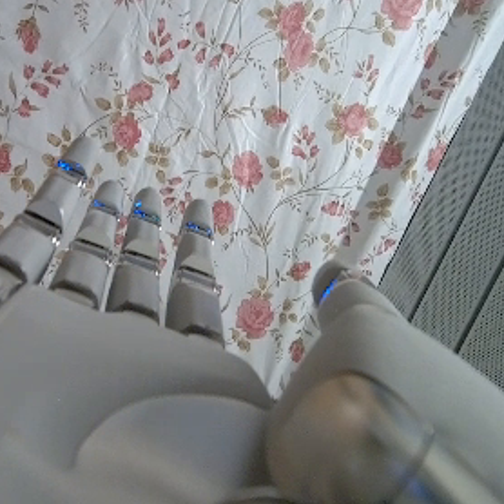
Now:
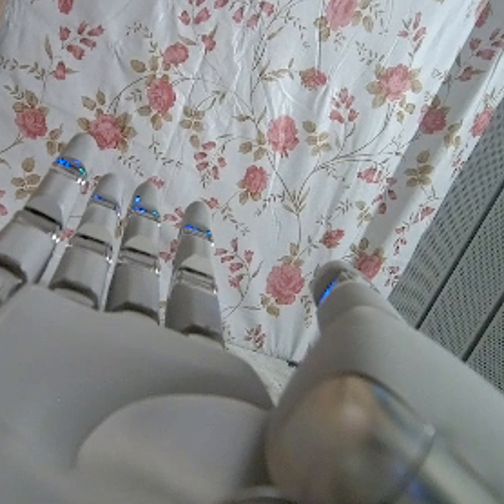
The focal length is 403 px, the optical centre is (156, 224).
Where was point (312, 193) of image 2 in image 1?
[278, 226]
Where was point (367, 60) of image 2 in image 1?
[325, 99]
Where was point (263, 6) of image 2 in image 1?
[224, 47]
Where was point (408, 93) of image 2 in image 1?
[366, 130]
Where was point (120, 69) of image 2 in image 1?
[85, 107]
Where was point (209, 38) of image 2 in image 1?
[173, 78]
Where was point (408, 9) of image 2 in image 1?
[361, 52]
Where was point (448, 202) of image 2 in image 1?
[409, 234]
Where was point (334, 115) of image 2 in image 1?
[296, 151]
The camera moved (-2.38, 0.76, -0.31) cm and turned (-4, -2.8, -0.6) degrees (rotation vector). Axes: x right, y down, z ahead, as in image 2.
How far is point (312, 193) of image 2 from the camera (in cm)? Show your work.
Match in image 1: (278, 226)
Lens distortion: small
With the camera's turn undone = (278, 226) rotated by (4, 2.8, 0.6) degrees = (300, 199)
Parallax in x = 300 - 312 = -12 px
Pixels from centre = 300 - 156 = 144 px
Depth = (focal length * move right - pixels from centre * move ahead) / parallax = (403 * (-2.38) - 144 * (-0.31)) / (-12) = (-959.14 - (-44.64)) / (-12) = -914.5 / (-12) = 76.2 cm
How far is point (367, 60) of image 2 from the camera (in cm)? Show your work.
Match in image 1: (325, 99)
Lens distortion: small, but non-square pixels can throw off triangulation
Depth by eye ≈ 70.7 cm
